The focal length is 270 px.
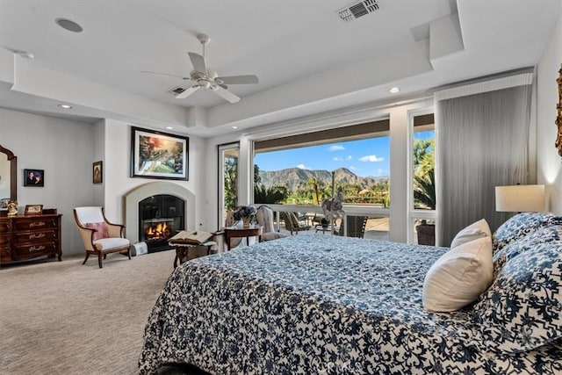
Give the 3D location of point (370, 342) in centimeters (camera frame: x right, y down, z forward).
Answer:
(37, 63, 111)

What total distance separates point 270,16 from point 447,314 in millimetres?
2787

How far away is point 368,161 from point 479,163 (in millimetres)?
1622

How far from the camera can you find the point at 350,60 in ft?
11.6

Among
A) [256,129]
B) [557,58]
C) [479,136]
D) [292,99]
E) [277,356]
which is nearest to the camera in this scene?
[277,356]

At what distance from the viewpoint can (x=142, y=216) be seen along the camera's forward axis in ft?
17.9

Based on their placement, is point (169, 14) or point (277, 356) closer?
point (277, 356)

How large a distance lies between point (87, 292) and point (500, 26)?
4.84 meters

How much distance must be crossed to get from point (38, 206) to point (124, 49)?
3.23 m

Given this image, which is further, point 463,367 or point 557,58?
point 557,58

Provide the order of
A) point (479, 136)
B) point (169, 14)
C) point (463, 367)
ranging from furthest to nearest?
point (479, 136) → point (169, 14) → point (463, 367)

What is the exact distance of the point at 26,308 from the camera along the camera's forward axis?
271 centimetres

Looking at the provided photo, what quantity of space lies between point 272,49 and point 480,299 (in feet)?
10.4

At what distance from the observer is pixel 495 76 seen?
9.99 feet

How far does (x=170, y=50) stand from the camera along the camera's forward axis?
10.6 feet

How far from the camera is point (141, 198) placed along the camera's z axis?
17.6 ft

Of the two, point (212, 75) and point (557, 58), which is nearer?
point (557, 58)

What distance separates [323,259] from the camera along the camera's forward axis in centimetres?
203

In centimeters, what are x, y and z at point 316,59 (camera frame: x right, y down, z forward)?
(46, -166, 351)

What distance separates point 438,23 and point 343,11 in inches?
38.7

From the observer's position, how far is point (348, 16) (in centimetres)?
263

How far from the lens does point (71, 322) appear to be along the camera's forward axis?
7.96 feet

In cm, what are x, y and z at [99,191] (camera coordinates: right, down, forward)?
(-345, 8, 515)
